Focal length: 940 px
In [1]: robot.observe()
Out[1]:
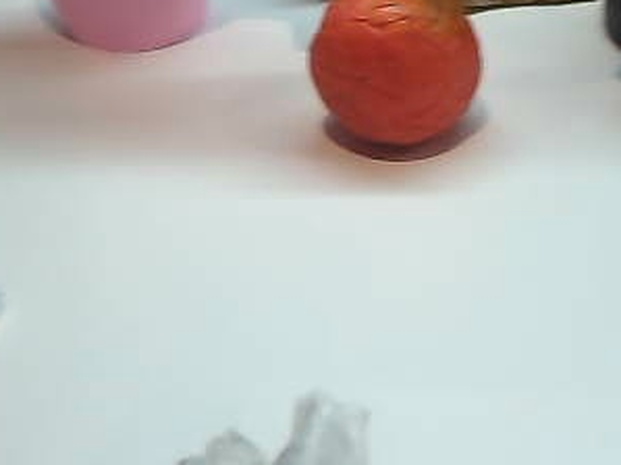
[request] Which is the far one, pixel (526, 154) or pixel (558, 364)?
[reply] That's pixel (526, 154).
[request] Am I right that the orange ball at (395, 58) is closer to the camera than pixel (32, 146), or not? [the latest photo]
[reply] yes
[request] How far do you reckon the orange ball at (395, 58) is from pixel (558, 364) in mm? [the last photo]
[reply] I'd say 136mm.
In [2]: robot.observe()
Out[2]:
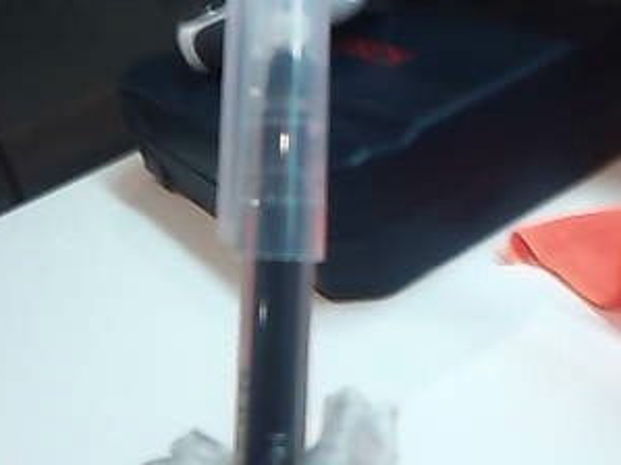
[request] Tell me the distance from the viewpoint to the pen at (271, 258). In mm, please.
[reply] Approximately 106mm.
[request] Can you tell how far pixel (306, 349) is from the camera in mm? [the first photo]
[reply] 319mm from the camera.
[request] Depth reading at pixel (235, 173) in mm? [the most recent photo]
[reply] About 109mm from the camera.
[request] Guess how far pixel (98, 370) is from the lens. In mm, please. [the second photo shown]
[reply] 588mm, roughly.
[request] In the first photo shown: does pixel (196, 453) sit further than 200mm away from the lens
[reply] yes
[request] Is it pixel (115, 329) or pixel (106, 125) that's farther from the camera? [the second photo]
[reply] That would be pixel (106, 125).
